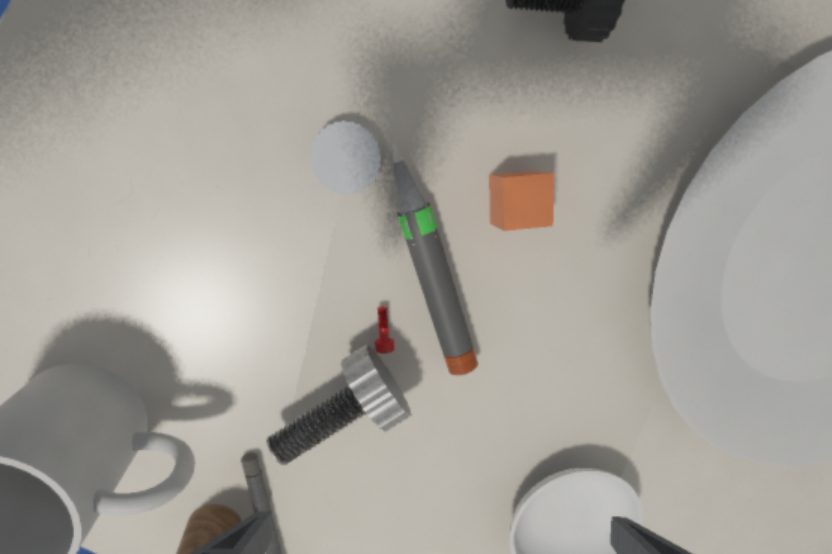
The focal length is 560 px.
The bowl at (570, 526) lies roughly 26.4 centimeters from the fingertips.
Measured in the wrist cam image, the cap's vertical distance from the end effector's aim line is 13.6 centimeters up.
The remaining forward travel before the fingers are even with the bolt at (384, 334) is 16.3 centimeters.
Before approaching the bolt at (384, 334), the arm must first move 2.5 centimeters left and 4.3 centimeters up.
For the fingers to line up with the cap, the hand should shift 4.3 centimeters left.
